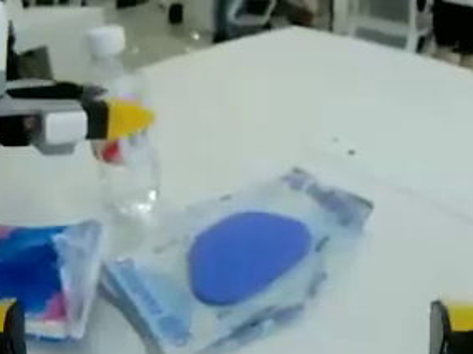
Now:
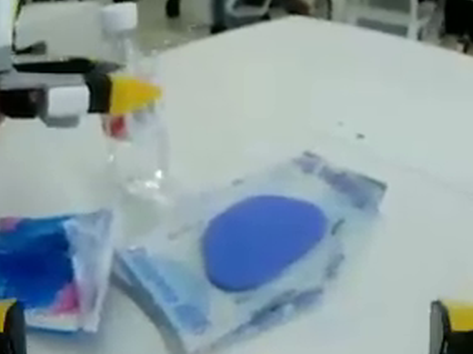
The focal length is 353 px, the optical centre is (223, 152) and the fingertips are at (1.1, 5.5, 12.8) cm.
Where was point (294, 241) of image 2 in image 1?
[278, 258]
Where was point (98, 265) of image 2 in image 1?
[86, 276]
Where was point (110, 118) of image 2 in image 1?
[106, 142]
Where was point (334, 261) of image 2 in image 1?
[316, 279]
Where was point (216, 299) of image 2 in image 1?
[199, 313]
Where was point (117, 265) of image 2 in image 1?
[104, 276]
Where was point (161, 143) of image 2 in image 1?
[154, 163]
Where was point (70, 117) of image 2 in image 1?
[66, 144]
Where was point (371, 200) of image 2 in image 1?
[357, 218]
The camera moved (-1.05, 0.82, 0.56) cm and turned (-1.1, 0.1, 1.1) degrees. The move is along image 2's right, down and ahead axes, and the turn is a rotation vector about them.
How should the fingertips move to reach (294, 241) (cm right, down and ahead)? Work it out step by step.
Match in image 1: (278, 258)
Lens distortion: small
Corrected for the turn = (278, 258) rotated by (1.1, -0.1, -1.1) degrees = (279, 250)
Shift in x = 279 - 294 = -15 px
Pixels from centre = 279 - 223 = 56 px
Depth = (focal length * move right - pixels from centre * move ahead) / shift = (353 * (-1.05) - 56 * 0.56) / (-15) = (-370.65 - 31.36) / (-15) = -402.01 / (-15) = 26.8 cm
Right of the camera: about 5.6 cm
Down from the camera: about 7.0 cm
Offset = (right, down, depth) - fingertips = (5.6, 7.0, 26.8) - (1.1, 5.5, 12.8) = (4.5, 1.5, 14.0) cm
Would closing now pinch that exact spot? no
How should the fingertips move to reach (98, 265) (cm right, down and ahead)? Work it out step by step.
Match in image 1: (86, 276)
Lens distortion: too large to triangulate
Estimated depth: about 21.4 cm
Right of the camera: about -8.2 cm
Down from the camera: about 7.4 cm
Offset = (right, down, depth) - fingertips = (-8.2, 7.4, 21.4) - (1.1, 5.5, 12.8) = (-9.3, 1.9, 8.6) cm
Would closing now pinch that exact spot? no
